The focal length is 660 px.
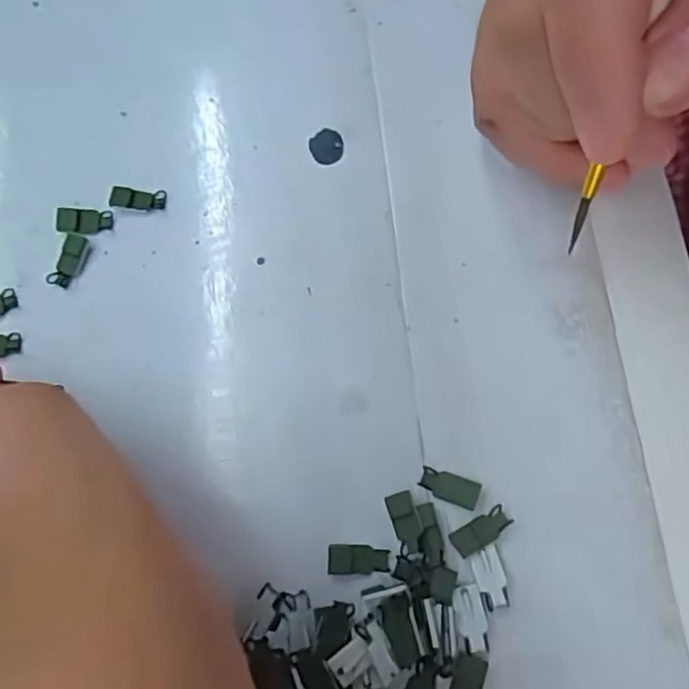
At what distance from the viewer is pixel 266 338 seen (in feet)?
0.570

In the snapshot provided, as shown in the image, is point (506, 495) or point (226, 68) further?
point (226, 68)

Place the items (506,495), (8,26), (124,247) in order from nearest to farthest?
(506,495)
(124,247)
(8,26)

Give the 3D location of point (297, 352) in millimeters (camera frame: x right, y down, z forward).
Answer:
(-12, 2, 173)

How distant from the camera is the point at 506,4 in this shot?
131 mm

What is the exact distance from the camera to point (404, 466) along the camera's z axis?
0.163 meters

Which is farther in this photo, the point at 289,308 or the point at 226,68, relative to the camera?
the point at 226,68

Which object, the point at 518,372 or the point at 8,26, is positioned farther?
the point at 8,26

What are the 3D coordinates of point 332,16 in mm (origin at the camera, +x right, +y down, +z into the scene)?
(-4, -104, 207)

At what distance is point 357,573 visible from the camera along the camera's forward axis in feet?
0.510

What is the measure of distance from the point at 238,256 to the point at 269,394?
1.58 inches

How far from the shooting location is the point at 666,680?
151 mm

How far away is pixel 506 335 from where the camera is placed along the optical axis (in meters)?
0.174

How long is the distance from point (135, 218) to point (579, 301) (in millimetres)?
124

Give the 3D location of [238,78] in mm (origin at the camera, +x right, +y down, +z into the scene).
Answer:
(-32, -81, 199)

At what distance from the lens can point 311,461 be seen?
16.3cm

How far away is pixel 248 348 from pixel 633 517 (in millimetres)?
105

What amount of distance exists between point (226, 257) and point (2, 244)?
64 mm

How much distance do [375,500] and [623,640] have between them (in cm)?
6.6

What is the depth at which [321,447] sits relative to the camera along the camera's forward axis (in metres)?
0.165

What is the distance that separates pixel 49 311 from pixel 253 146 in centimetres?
7.4

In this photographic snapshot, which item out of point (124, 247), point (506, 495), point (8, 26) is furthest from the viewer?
point (8, 26)

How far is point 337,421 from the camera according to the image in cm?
16.7
